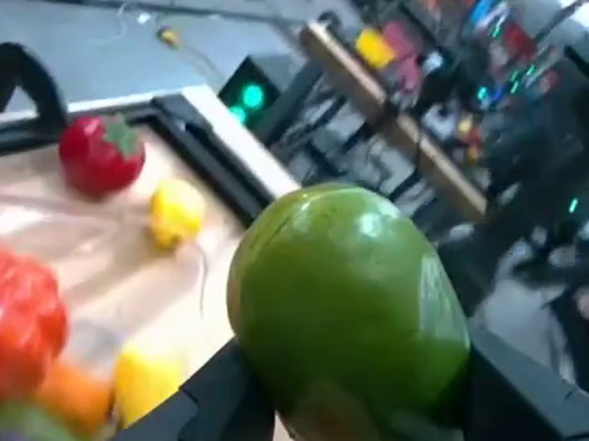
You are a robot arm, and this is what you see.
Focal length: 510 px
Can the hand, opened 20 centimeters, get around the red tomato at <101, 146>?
yes

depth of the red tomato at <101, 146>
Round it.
41 centimeters

